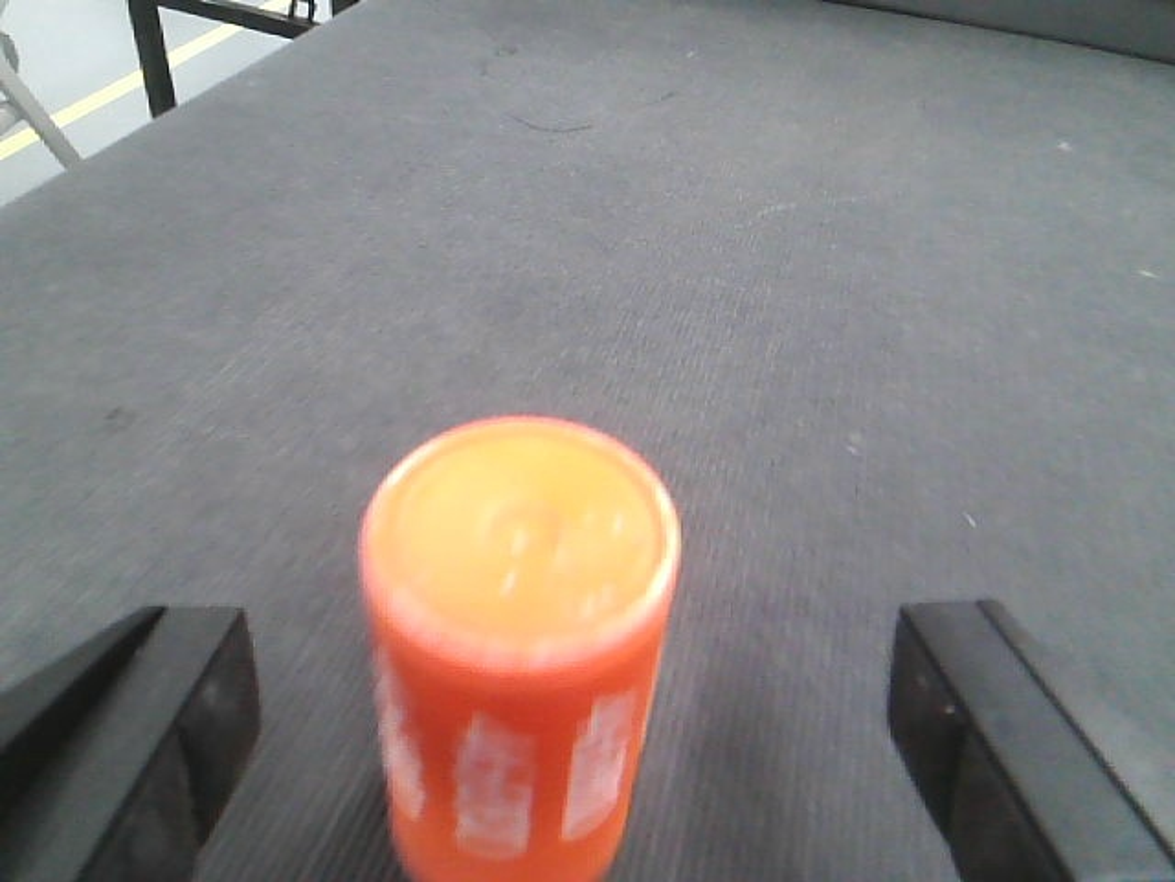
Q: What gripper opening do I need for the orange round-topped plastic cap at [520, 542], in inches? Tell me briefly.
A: About 1.7 inches.
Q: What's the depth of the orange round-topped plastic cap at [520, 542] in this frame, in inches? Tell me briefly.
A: Somewhere near 5.0 inches.
